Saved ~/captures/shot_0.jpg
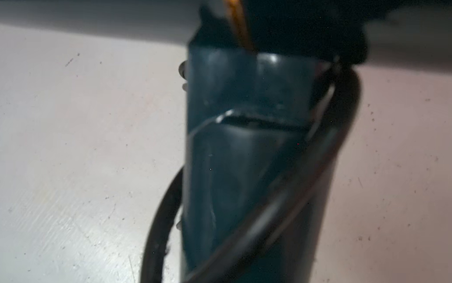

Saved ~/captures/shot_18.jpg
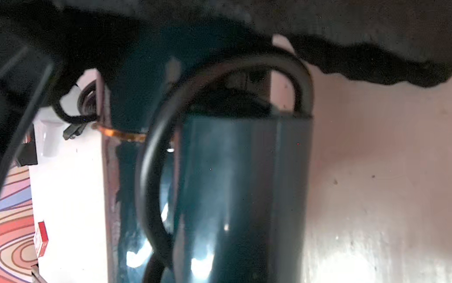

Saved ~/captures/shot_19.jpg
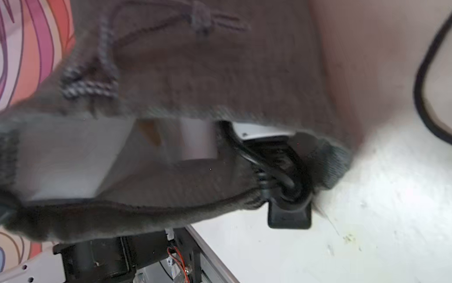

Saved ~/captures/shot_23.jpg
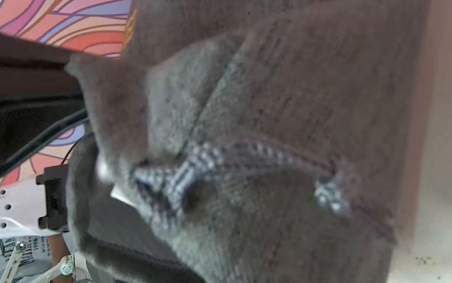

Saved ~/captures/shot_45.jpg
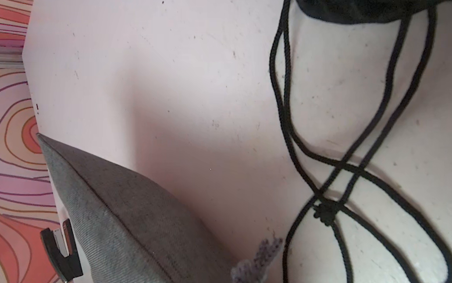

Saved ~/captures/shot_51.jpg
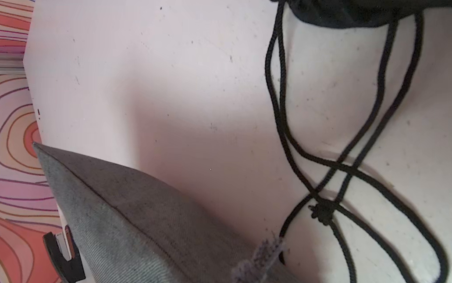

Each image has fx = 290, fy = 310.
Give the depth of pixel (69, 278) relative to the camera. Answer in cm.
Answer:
55.8 centimetres
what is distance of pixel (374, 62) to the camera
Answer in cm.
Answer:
14.0 centimetres
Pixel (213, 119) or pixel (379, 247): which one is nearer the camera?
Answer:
pixel (379, 247)
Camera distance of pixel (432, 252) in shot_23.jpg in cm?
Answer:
13.1 centimetres
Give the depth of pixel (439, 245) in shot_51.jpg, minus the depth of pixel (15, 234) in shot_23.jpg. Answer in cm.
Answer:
-21.7 centimetres
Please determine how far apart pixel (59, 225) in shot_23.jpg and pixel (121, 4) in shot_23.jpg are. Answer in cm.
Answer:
42.1 centimetres
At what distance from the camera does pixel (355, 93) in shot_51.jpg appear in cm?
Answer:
14.9 centimetres
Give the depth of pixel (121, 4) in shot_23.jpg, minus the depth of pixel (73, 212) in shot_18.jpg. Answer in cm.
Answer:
13.5 centimetres
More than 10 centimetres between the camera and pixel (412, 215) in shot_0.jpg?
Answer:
yes
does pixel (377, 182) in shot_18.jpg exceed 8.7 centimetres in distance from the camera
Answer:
yes
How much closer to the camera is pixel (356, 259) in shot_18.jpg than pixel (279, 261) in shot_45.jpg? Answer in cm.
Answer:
6.1 centimetres
